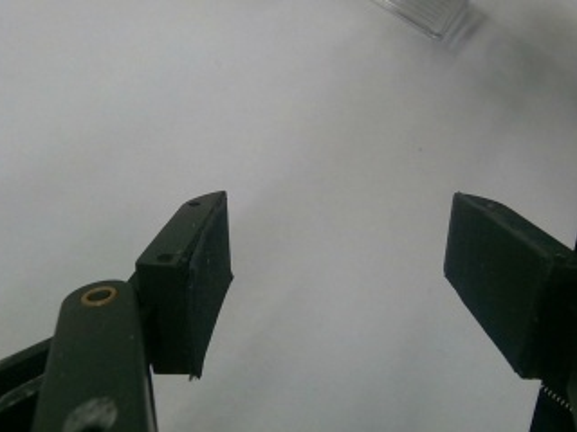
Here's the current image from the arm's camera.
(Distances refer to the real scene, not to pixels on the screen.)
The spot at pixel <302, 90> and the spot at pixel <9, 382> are 0.22m apart.
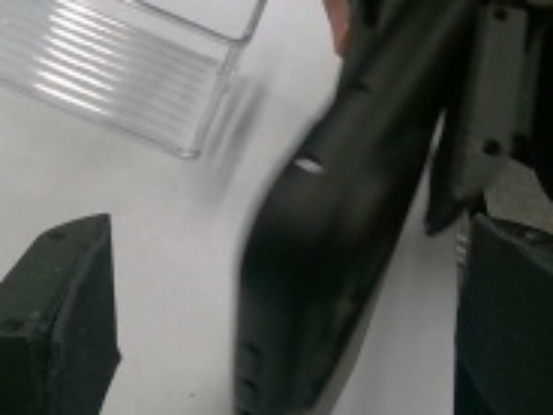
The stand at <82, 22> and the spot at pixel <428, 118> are 0.31m apart.
